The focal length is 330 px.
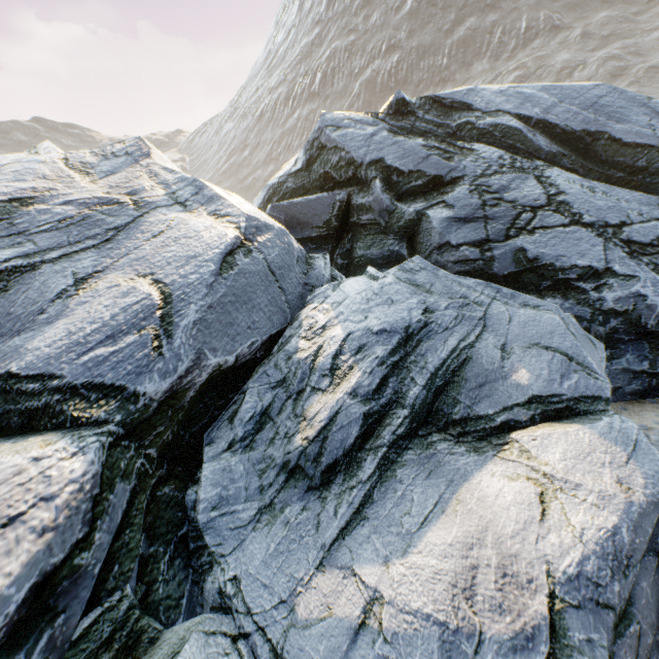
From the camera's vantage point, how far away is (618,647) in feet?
9.14

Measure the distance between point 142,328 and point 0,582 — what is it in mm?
3058

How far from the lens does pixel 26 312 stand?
5586 mm

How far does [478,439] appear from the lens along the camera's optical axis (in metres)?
4.47

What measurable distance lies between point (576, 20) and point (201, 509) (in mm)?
86080

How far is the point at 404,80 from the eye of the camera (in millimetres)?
64812

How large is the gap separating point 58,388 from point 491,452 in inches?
225

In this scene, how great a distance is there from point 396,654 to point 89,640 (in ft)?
9.77

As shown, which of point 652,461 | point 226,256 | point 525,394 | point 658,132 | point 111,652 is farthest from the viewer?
point 658,132

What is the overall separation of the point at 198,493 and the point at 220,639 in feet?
6.16

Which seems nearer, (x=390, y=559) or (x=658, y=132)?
(x=390, y=559)

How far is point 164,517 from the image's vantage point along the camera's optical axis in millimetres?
4898

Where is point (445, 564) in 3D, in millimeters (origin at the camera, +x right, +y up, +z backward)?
(1162, -2361, -3307)

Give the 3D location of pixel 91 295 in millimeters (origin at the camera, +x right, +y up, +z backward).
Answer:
(-4160, 602, -5750)

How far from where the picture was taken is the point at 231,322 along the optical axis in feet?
18.1

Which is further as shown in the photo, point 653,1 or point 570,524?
point 653,1

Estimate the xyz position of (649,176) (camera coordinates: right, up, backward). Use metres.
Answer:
(9.31, 4.45, -9.59)

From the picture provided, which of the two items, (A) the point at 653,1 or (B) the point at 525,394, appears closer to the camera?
(B) the point at 525,394

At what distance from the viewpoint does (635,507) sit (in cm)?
324

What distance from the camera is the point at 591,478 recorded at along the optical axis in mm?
3570

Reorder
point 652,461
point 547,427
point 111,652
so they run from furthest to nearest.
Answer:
point 547,427, point 652,461, point 111,652

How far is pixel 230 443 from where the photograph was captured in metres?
5.30

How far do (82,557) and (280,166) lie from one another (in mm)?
77776
